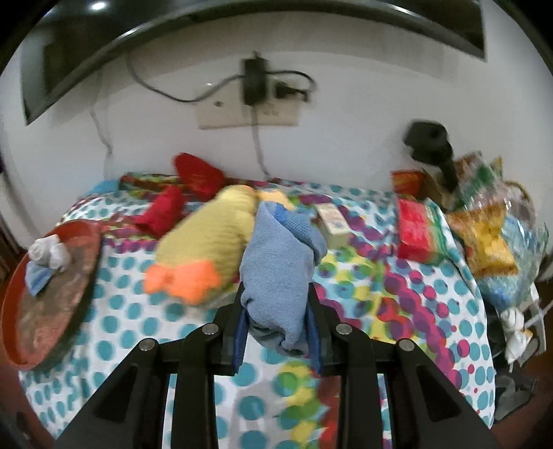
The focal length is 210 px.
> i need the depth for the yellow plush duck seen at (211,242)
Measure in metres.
It's roughly 0.194m from the lens.
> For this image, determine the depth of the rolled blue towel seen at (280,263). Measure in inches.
It's 4.0in away.
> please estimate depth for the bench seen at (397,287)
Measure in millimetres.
The camera is 223mm from the bench seen at (397,287).
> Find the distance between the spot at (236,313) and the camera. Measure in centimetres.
8.7cm or so.
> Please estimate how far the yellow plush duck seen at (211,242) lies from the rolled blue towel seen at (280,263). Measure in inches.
They're about 4.5in apart.
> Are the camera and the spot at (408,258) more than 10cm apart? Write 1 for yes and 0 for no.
1
